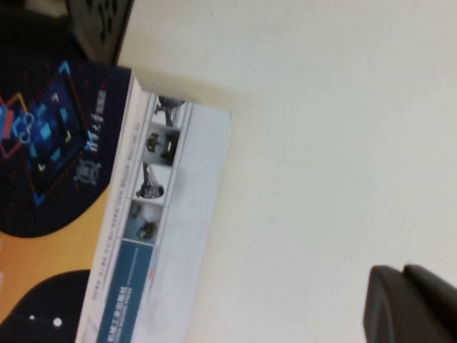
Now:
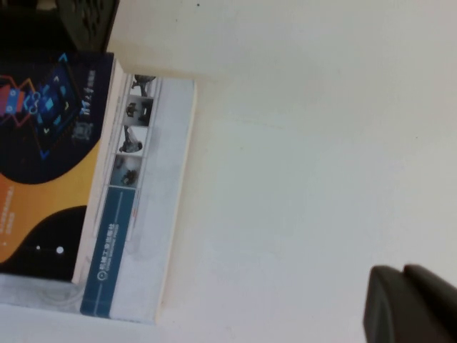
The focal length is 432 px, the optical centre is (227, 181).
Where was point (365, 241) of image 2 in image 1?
hidden
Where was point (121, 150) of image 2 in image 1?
[138, 194]
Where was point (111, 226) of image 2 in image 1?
[122, 289]
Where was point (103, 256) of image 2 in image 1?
[113, 325]
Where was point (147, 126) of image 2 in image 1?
[171, 165]
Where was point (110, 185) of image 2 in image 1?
[123, 238]
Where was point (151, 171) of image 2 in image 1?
[172, 223]
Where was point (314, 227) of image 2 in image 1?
[354, 295]
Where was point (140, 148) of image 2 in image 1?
[161, 193]
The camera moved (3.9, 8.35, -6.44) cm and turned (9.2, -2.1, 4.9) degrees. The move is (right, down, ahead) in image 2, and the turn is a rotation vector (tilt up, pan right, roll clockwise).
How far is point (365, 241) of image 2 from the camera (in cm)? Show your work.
Same point in image 1: hidden, so can't triangulate
Depth by eye ~ 35.4 cm
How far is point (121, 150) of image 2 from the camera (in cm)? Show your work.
Same point in image 1: (138, 194)
Lens distortion: small
Without the rotation = (138, 194) rotated by (-9.2, 2.1, -4.9) degrees = (157, 271)
Parallax in y = 271 - 150 = 121 px
Pixels from centre = 271 - 181 = 90 px
Depth = (focal length * move down - pixels from centre * move ahead) / parallax = (432 * 8.35 - 90 * (-6.44)) / 121 = (3607.2 - (-579.6)) / 121 = 4186.8 / 121 = 34.6 cm
